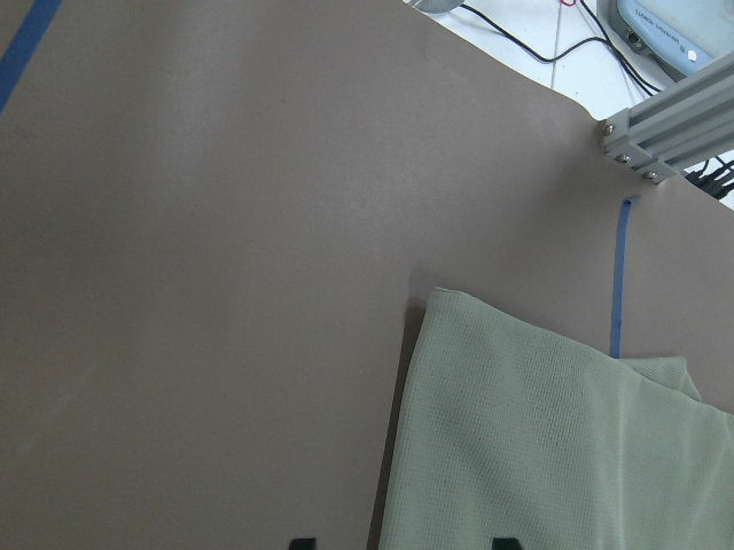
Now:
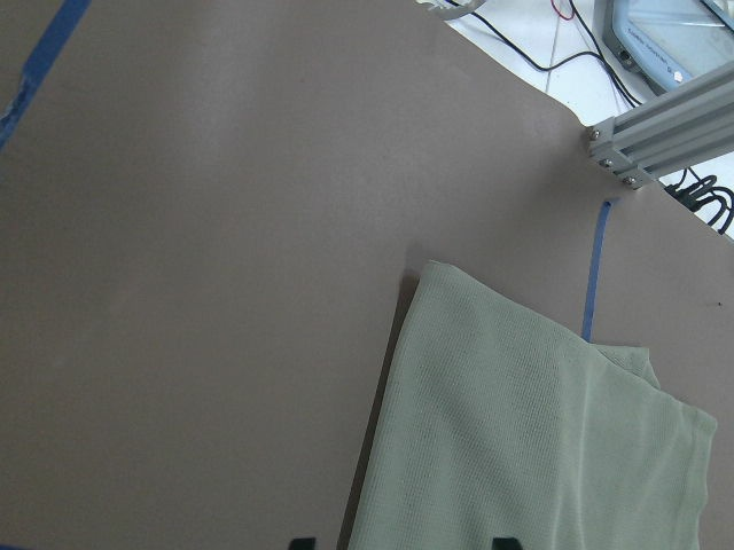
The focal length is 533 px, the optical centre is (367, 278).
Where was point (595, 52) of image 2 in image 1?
[602, 37]
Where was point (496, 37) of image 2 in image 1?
[493, 30]
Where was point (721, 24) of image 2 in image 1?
out of view
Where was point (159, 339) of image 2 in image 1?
[134, 409]
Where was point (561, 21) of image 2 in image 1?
[563, 7]
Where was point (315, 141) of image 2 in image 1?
[299, 167]
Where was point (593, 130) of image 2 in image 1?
[606, 124]
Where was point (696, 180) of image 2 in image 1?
[721, 165]
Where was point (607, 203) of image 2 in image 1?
[627, 202]
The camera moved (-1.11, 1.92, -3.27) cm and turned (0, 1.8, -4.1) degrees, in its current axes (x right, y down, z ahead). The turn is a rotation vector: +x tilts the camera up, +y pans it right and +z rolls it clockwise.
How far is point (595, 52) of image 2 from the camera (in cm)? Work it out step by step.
Same point in image 1: (602, 37)
Lens distortion: small
Without the rotation = (602, 37) rotated by (0, -1.8, 4.1) degrees = (599, 57)
Disparity in y = 57 − 52 = 5 px, too small to triangulate
Estimated depth ≈ 69.0 cm
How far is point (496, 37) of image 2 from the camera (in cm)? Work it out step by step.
Same point in image 1: (493, 30)
Lens distortion: small
Without the rotation = (493, 30) rotated by (0, -1.8, 4.1) degrees = (493, 41)
Disparity in y = 41 − 37 = 4 px, too small to triangulate
Estimated depth ≈ 59.8 cm
